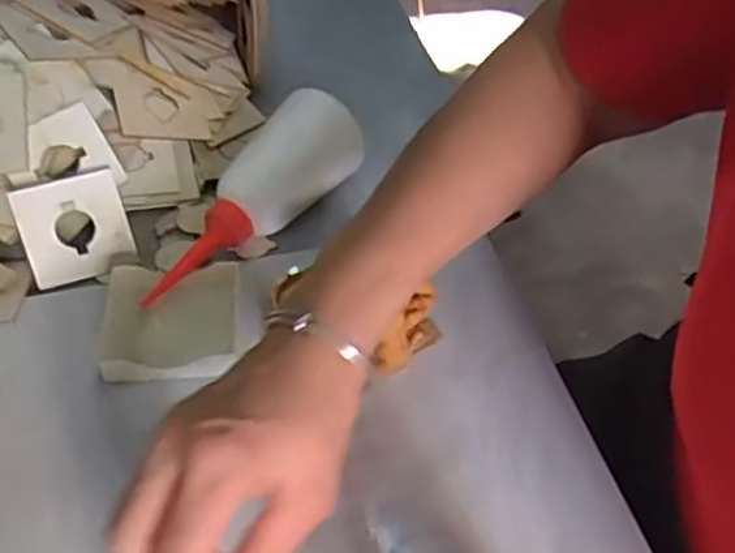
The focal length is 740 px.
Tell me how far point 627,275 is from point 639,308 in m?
0.06

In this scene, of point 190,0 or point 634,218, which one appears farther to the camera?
point 634,218

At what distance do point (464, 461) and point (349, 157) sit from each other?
215 millimetres

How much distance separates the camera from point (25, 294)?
451 millimetres

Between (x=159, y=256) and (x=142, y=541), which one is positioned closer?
(x=142, y=541)

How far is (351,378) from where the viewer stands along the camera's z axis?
0.992 feet

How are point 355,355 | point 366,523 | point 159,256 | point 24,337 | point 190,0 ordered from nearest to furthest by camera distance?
point 355,355 < point 366,523 < point 24,337 < point 159,256 < point 190,0

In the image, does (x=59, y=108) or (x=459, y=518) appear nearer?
(x=459, y=518)

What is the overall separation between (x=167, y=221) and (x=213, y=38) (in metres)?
0.15

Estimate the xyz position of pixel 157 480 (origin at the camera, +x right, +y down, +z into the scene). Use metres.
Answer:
(-0.078, 0.076, 0.276)

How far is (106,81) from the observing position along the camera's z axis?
0.50 meters

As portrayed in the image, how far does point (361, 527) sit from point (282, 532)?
3.36 inches

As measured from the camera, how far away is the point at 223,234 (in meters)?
0.46

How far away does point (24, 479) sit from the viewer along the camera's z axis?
364 millimetres

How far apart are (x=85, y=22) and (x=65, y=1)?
33 millimetres

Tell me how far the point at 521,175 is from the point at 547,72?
49mm

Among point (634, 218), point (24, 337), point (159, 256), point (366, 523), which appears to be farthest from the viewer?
point (634, 218)

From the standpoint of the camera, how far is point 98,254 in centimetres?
46.4

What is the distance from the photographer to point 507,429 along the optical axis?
398 millimetres

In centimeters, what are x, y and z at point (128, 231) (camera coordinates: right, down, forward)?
(-15.4, -2.9, 47.8)

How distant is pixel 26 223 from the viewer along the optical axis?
45.3 cm

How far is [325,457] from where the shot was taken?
28.3 cm

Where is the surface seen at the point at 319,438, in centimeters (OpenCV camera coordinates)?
(-1.8, 6.2, 28.4)
